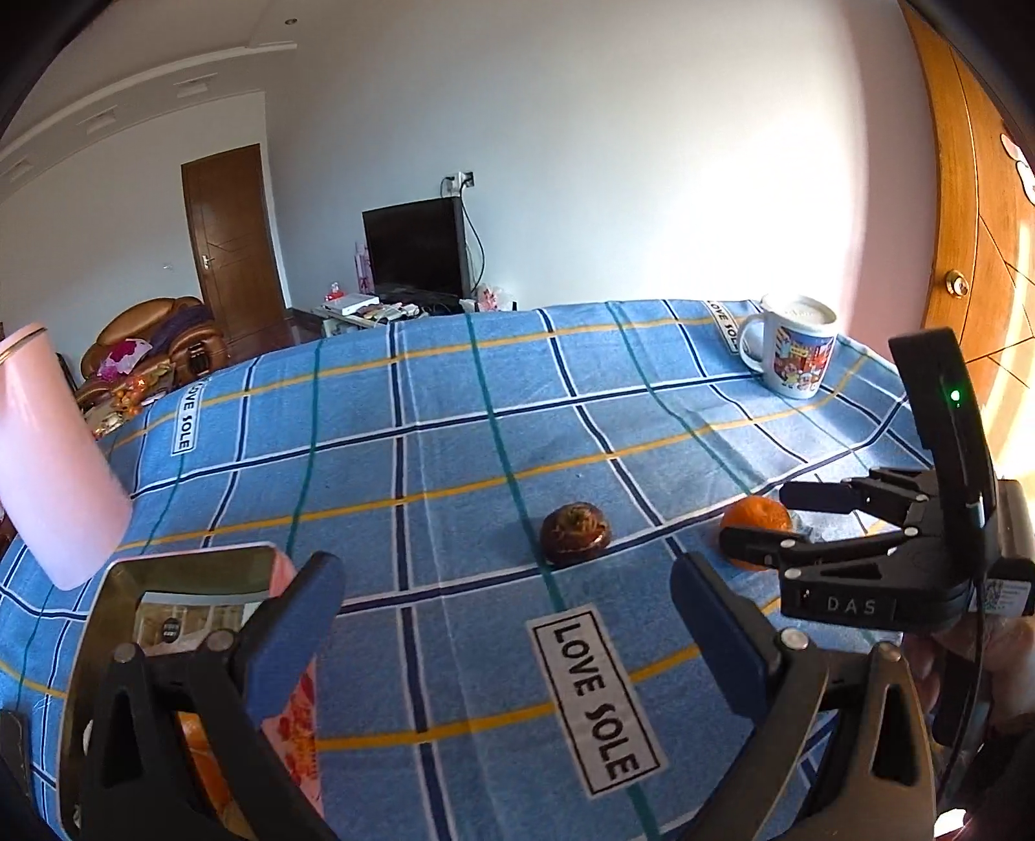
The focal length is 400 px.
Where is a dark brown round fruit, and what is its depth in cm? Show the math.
Location: (576, 534)
Opposite edges: (539, 545), (607, 521)
Size in the image = √((607 - 539)² + (545 - 521)²) = 72 px
Physical size ≈ 4.0 cm
Distance = focal length × physical size / size in the image = 400 × 4.0 / 72 = 22.2 cm
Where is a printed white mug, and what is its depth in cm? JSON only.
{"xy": [793, 353], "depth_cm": 32.1}
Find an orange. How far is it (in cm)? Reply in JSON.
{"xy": [761, 512], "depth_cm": 18.5}
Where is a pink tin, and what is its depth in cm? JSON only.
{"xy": [195, 583], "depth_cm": 17.8}
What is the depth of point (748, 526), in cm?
17.2
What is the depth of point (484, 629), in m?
0.181
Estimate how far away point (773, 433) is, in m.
0.298
